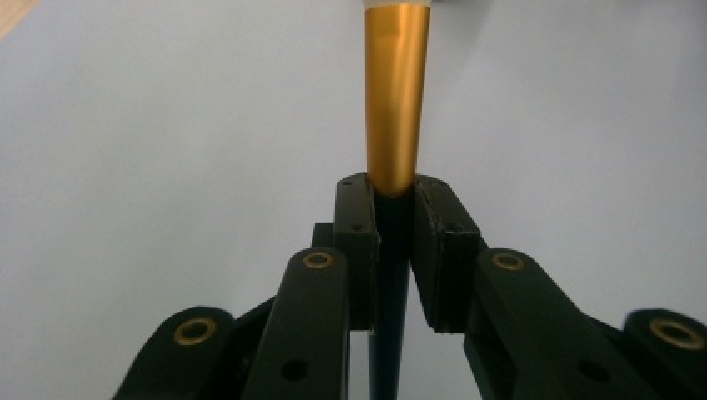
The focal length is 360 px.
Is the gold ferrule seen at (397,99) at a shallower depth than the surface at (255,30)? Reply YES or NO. YES
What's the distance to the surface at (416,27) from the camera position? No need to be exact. 78 millimeters
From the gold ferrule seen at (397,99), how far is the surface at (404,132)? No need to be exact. 8 millimeters
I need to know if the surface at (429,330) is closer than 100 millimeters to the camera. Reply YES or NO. NO
